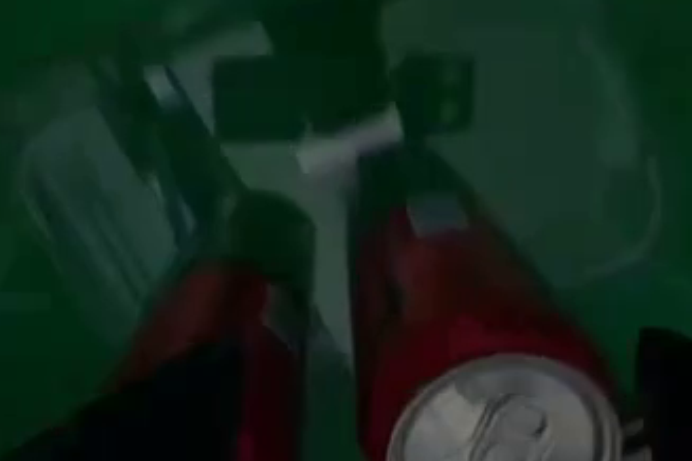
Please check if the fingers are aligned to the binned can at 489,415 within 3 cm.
No.

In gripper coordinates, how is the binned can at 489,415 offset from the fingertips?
Right 2.0 cm / down 4.0 cm / forward 4.0 cm.

